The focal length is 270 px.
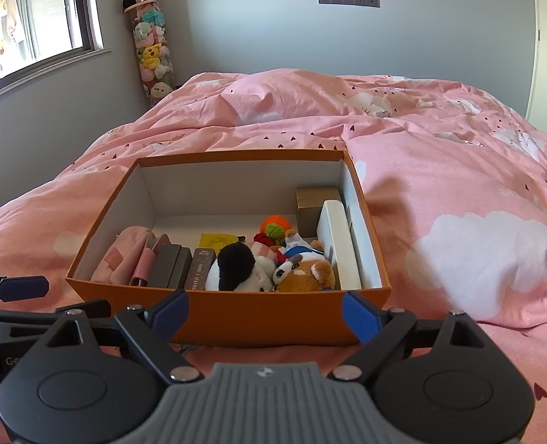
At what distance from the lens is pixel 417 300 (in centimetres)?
24.0

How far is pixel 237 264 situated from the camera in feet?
0.82

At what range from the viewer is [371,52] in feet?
5.39

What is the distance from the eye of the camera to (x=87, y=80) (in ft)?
4.36

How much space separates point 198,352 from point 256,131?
55.3 cm

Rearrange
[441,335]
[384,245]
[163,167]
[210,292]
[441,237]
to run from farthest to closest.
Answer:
[163,167] → [384,245] → [441,237] → [210,292] → [441,335]

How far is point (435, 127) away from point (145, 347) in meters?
0.82

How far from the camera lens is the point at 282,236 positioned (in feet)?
1.15

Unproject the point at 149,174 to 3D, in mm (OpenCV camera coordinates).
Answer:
(-184, -71, 380)

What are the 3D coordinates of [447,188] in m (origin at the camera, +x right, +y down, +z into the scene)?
(0.204, -0.041, 0.277)

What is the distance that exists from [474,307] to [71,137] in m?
1.89

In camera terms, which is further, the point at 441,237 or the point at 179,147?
the point at 179,147

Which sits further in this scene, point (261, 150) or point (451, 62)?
point (451, 62)

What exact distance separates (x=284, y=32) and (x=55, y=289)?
6.789 feet

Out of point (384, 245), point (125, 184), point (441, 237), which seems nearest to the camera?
point (441, 237)

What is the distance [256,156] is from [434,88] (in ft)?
3.61

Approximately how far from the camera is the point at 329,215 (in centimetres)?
32.4

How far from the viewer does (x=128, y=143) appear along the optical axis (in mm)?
624

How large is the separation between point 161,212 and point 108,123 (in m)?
1.68

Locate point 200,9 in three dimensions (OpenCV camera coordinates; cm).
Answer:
(-54.8, -164.5, 160.3)

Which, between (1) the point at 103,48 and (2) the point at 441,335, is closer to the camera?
(2) the point at 441,335

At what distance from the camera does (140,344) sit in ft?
0.21

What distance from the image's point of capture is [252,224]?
1.357 feet
